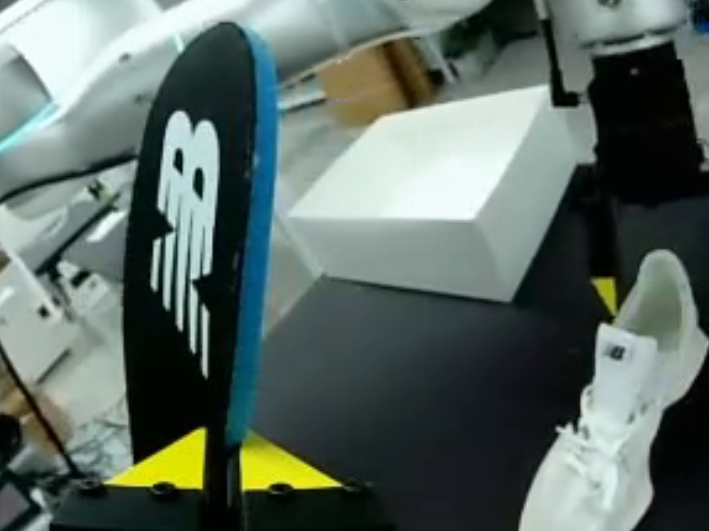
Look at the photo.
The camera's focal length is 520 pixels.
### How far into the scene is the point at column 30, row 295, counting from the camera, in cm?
That's 326.2 centimetres.

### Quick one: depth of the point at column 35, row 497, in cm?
Roughly 149.9 centimetres from the viewpoint.

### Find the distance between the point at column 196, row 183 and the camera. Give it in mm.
130 millimetres, roughly.

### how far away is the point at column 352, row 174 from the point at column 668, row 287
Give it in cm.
Looks like 55.4 centimetres.

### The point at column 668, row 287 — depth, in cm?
About 43.2 centimetres.

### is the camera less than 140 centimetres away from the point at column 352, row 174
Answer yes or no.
yes

